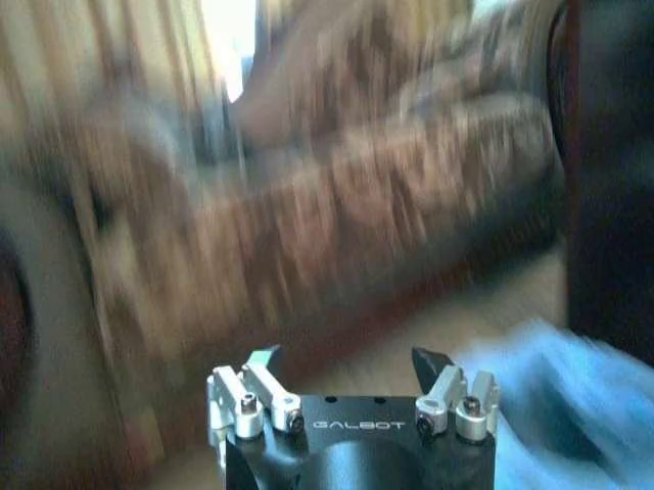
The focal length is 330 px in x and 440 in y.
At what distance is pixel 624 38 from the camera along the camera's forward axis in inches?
21.35

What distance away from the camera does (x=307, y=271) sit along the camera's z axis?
0.727 metres

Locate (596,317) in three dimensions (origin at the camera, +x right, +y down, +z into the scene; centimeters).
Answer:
(53.5, 10.6, 67.1)

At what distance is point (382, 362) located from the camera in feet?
2.789

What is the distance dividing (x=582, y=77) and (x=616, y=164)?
132mm

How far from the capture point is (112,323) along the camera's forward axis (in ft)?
2.005

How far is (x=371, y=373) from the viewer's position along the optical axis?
84.3cm

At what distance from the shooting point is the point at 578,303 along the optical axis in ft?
2.280

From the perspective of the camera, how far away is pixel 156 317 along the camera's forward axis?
618mm

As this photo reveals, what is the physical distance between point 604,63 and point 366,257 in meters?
0.510

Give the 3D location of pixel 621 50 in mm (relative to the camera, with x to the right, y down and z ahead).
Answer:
(478, -245, 549)

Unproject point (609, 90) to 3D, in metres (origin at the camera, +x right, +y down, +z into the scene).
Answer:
(0.479, -0.205, 0.572)

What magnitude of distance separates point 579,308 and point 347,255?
0.496 m

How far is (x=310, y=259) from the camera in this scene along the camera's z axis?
72.9 centimetres

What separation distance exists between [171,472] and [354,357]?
433 millimetres

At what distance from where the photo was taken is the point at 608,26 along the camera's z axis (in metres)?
0.556

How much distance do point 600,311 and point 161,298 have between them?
857mm
